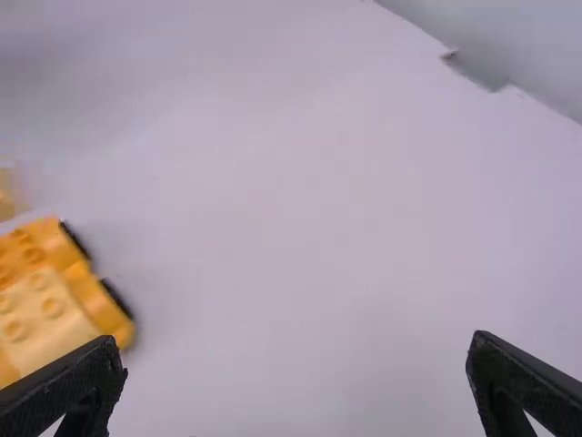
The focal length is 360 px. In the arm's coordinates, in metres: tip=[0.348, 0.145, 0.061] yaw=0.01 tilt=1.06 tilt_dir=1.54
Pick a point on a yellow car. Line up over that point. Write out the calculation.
Yellow car: at (57, 305)
Spot straight below the gripper: (281, 408)
Gap right in the picture ≈ -0.103 m
Gap up in the picture ≈ 0.034 m
Picture right, in the arm's axes = (cos(yaw), sin(yaw)) = (cos(0.01), sin(0.01)) = (1.000, 0.010)
Picture up, in the arm's axes = (-sin(yaw), cos(yaw)) = (-0.010, 1.000)
Move = gap right · picture right + gap up · picture up = -0.103 · (1.000, 0.010) + 0.034 · (-0.010, 1.000) = (-0.103, 0.033) m
Goal = tip + move = (0.348, 0.145) + (-0.103, 0.033) = (0.245, 0.178) m
Distance to move = √((-0.103)² + 0.033²) = 0.108 m
Lined up before the move (within 0.02 m)? 0.108 ≥ 0.02, so no
